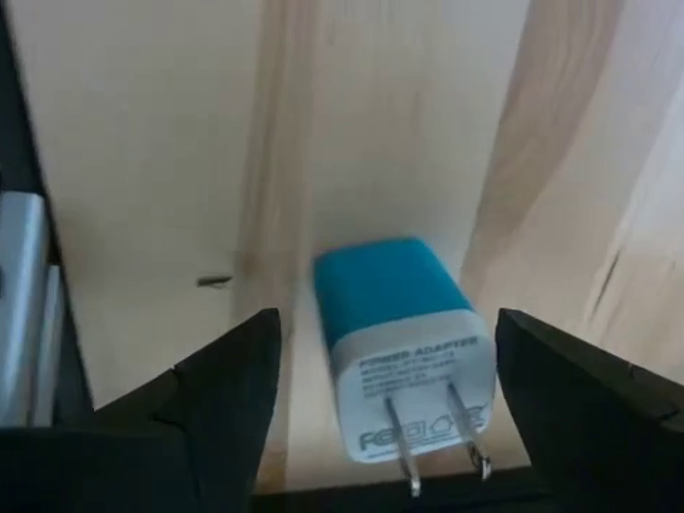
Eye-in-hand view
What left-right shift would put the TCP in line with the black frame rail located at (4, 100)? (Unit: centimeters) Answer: left by 7.4cm
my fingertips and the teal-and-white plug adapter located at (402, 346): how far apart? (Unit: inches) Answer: 1.0in
